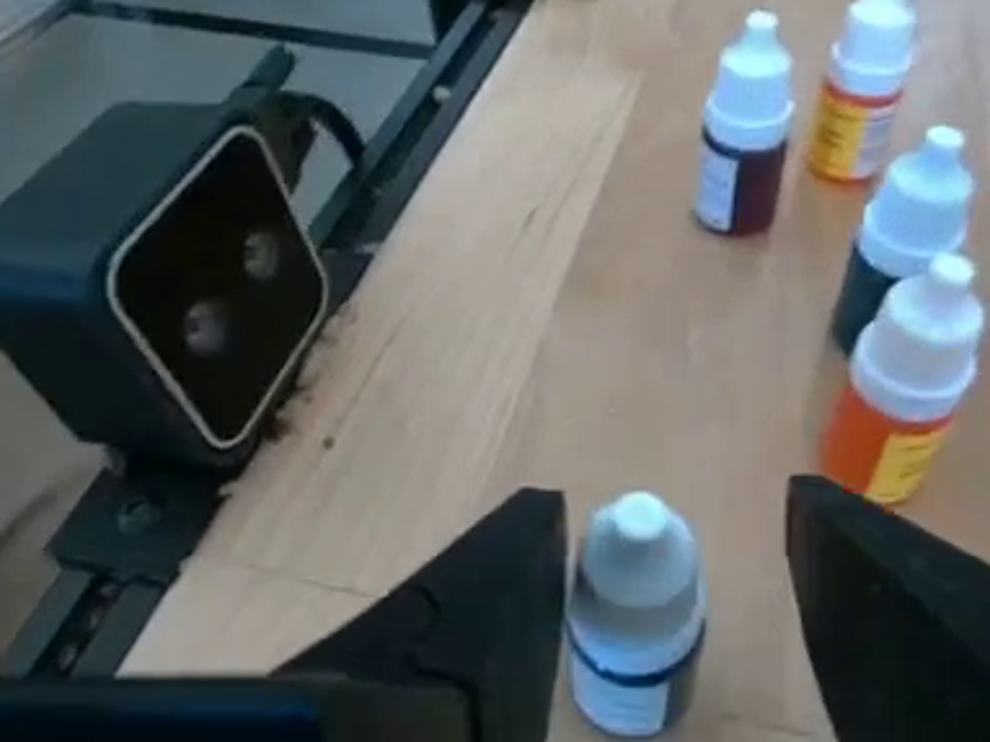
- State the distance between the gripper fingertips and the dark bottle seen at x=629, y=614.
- 17 mm
